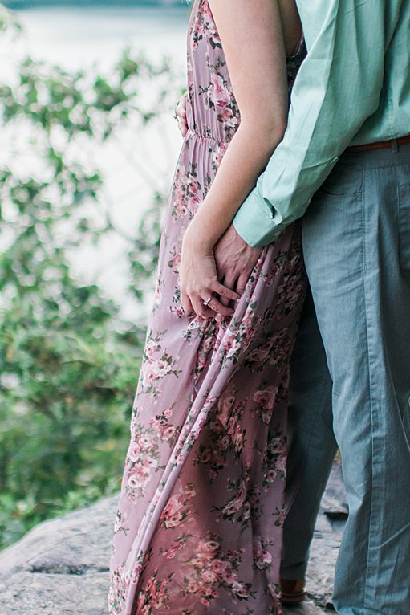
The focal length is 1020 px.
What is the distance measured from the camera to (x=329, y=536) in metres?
2.85

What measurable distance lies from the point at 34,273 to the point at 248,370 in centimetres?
288

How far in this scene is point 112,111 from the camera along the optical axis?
4736 mm

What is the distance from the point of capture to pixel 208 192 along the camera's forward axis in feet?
6.15

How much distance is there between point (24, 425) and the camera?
16.3 ft

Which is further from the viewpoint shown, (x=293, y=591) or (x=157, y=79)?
(x=157, y=79)

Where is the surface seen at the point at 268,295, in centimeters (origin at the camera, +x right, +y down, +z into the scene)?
(12, -2, 193)

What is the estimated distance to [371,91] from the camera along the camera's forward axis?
65.9 inches

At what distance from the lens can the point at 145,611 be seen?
205 cm

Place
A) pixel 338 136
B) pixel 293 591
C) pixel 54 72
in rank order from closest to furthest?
pixel 338 136 < pixel 293 591 < pixel 54 72

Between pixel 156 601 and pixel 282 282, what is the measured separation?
700 millimetres

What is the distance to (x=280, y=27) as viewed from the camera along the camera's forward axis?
1759 mm

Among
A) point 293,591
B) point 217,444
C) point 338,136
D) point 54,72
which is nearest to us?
point 338,136

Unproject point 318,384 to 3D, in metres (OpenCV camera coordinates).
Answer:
(0.24, 0.16, 2.19)

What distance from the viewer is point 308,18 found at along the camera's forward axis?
1.66 metres

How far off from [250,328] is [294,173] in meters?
0.35

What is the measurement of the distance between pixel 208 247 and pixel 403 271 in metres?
0.36

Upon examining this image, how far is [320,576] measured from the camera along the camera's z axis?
2589 millimetres

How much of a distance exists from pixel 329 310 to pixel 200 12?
1.95 feet

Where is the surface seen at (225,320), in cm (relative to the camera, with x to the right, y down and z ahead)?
(4, 2, 194)

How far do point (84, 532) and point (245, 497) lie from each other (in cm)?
85

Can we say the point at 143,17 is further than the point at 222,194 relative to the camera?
Yes

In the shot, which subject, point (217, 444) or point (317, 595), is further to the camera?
point (317, 595)
